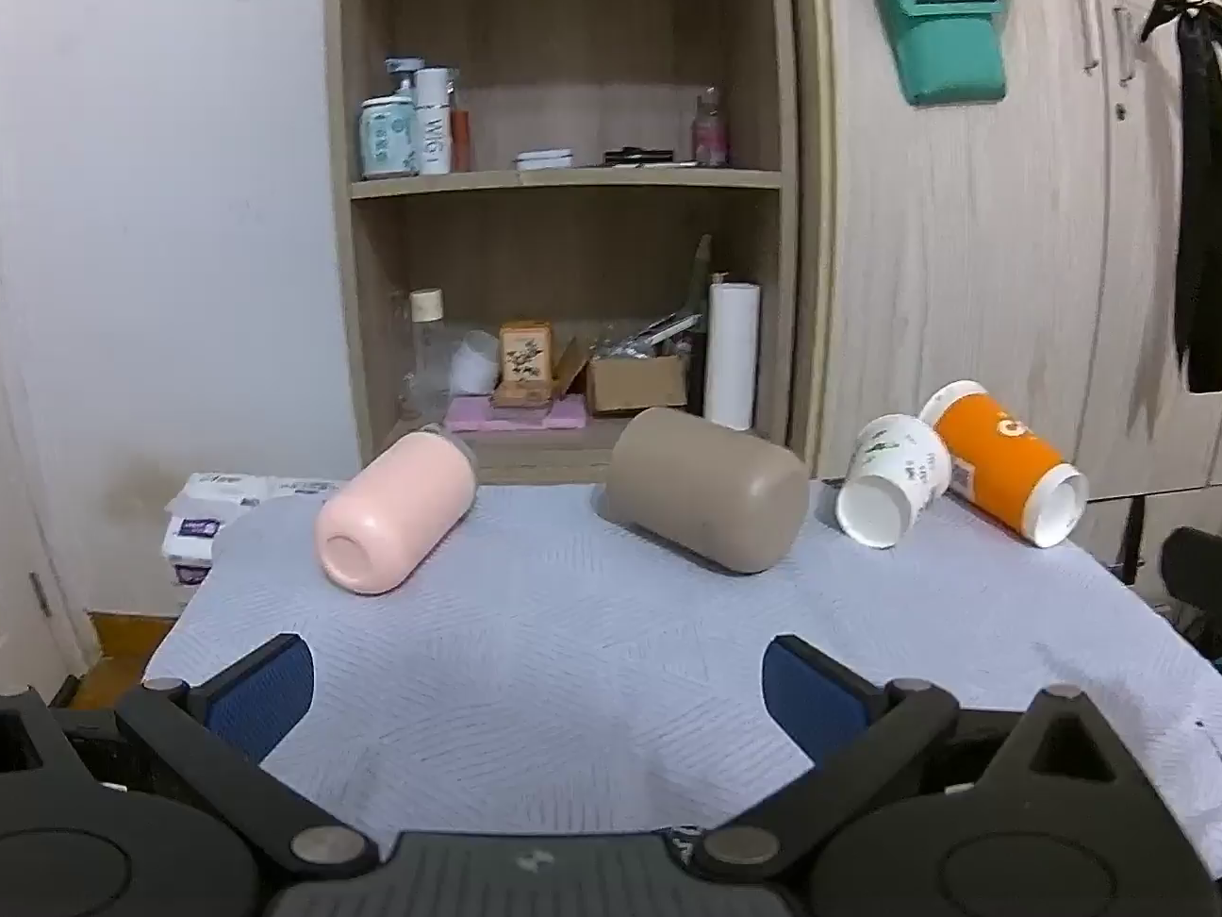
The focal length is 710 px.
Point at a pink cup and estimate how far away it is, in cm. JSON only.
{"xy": [393, 516], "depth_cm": 36.6}
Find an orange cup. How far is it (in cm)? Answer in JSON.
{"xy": [1003, 465], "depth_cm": 40.4}
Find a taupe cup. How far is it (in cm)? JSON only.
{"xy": [704, 488], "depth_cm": 37.4}
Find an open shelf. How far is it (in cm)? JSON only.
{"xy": [559, 176], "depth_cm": 66.7}
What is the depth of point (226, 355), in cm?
109.7
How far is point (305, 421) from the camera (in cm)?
113.9
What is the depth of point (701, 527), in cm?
37.8
